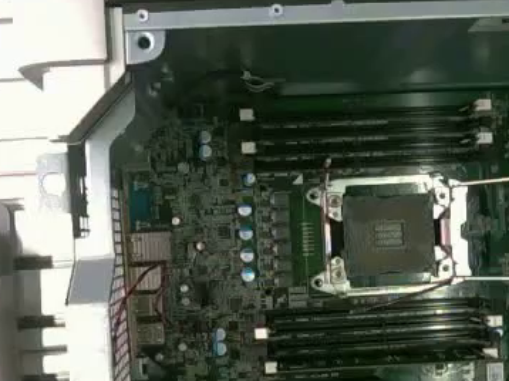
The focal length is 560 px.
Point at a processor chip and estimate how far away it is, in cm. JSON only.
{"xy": [388, 231], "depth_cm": 36.0}
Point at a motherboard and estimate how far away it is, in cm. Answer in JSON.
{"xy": [363, 273], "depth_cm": 36.1}
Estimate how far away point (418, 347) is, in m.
0.363
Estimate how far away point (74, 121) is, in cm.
21.0
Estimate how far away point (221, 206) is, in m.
0.358
